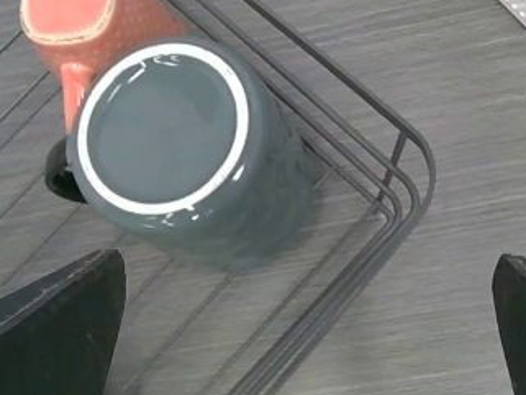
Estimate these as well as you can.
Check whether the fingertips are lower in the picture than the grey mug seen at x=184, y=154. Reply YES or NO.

YES

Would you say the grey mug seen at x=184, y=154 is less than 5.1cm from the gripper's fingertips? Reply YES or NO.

NO

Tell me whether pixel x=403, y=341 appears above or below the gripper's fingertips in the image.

below

